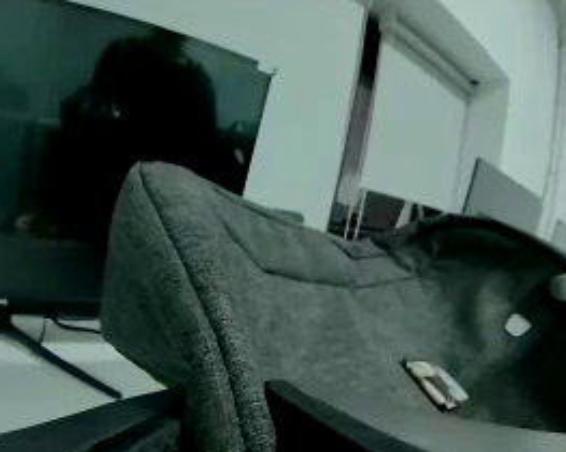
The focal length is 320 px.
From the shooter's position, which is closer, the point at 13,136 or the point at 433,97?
the point at 13,136

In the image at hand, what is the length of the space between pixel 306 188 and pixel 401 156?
519 mm

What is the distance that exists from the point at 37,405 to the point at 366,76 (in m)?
1.230

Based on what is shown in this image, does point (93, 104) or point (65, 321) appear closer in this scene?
point (93, 104)

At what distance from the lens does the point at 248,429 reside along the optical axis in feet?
0.260

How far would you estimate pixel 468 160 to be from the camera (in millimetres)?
1471

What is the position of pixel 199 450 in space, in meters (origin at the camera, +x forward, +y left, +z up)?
(0.076, 0.021, -0.062)

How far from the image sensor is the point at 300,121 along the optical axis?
870 mm

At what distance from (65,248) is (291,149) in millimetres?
652

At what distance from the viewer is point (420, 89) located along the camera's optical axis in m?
1.232

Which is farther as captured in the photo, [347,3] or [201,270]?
[347,3]

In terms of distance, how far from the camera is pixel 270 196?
0.861m

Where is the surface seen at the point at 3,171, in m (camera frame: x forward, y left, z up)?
(0.270, 0.295, 0.059)

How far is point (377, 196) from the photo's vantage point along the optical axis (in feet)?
4.091

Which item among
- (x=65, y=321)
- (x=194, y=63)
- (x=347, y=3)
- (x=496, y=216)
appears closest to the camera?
(x=194, y=63)

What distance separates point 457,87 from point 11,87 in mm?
1661

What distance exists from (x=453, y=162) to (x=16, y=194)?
1.640 metres

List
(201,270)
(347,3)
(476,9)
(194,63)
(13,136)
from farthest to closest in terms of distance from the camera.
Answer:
(476,9) → (347,3) → (194,63) → (13,136) → (201,270)

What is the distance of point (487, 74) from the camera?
1.313m

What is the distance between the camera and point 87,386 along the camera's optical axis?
35.3 cm

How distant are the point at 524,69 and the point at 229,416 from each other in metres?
2.043

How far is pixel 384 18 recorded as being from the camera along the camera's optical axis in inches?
41.10

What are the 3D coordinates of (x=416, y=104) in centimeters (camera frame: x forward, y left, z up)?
(122.9, -53.7, 47.8)
